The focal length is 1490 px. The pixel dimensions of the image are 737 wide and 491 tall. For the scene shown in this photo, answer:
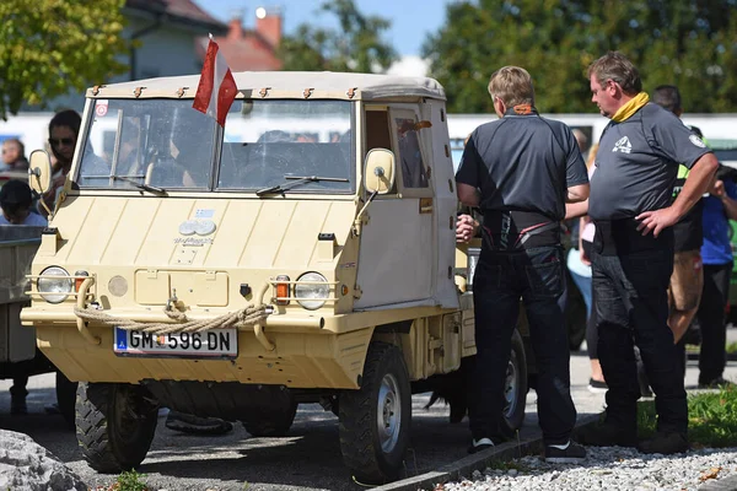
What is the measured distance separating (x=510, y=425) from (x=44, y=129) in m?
17.9

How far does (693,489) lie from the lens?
7.97 m

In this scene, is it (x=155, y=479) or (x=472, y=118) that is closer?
(x=155, y=479)

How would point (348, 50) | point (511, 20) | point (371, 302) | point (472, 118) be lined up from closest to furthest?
point (371, 302) → point (472, 118) → point (511, 20) → point (348, 50)

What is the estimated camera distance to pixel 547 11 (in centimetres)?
4216

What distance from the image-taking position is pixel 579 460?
902 centimetres

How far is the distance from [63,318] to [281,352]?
1184 mm

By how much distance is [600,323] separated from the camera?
9555 millimetres

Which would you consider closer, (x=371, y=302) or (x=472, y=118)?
(x=371, y=302)

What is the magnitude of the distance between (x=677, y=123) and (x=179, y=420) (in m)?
3.92

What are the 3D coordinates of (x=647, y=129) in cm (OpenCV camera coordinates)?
(171, -71, 914)

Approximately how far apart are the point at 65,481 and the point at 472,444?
300 cm

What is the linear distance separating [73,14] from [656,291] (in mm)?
12476

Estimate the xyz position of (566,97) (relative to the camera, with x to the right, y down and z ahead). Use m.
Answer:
(5.48, -4.09, 41.22)

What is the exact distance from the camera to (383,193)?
7871mm

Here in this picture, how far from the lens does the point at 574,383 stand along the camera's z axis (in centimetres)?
1337

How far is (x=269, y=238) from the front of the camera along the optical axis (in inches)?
305

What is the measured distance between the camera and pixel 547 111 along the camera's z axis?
41688 millimetres

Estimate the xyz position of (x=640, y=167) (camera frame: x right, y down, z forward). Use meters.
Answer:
(1.67, -0.48, 9.13)

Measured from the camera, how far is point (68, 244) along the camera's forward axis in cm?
801

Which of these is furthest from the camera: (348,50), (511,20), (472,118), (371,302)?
(348,50)

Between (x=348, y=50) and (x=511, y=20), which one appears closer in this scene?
(x=511, y=20)

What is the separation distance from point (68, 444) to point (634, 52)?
110 feet
